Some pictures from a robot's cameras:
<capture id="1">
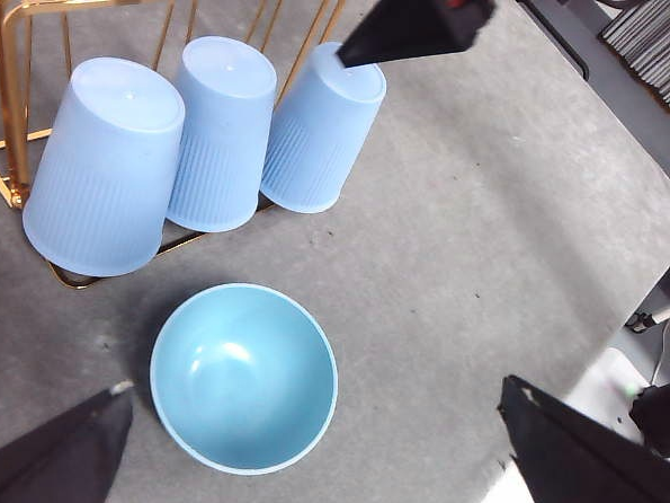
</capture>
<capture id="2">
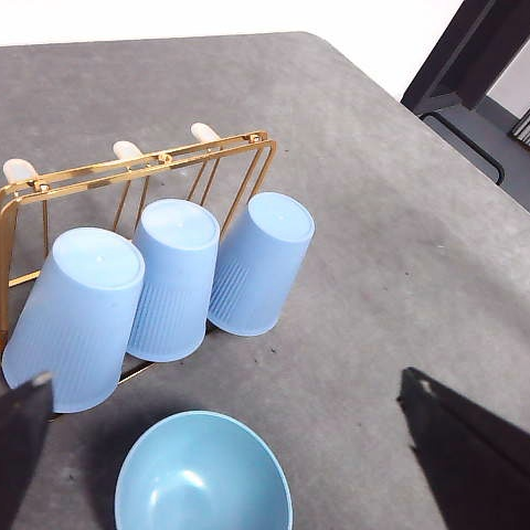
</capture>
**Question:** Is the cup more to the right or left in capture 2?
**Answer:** left

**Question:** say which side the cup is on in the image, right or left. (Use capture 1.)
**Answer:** left

